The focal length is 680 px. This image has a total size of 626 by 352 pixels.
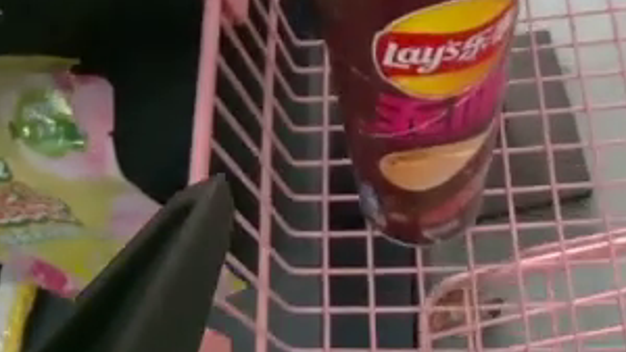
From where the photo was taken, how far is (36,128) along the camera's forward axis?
35.6 centimetres

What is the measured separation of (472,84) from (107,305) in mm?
174

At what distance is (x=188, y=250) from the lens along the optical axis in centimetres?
10.4

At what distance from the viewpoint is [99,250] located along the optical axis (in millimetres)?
418

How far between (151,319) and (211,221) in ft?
0.082

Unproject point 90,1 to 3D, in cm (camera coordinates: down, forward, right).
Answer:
(-12.8, 56.0, -16.0)

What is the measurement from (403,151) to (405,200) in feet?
0.144

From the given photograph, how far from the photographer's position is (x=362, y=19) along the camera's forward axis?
0.701 feet

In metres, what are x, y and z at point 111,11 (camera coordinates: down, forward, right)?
(-0.123, 0.568, -0.148)

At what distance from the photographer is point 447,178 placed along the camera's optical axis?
29.9 centimetres

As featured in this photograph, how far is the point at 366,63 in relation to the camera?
233mm

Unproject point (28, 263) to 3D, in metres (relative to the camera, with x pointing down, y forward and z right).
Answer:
(0.055, 0.452, -0.168)

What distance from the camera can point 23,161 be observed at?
370 mm

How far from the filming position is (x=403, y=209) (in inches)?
12.76

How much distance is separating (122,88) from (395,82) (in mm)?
399

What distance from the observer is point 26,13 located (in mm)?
578
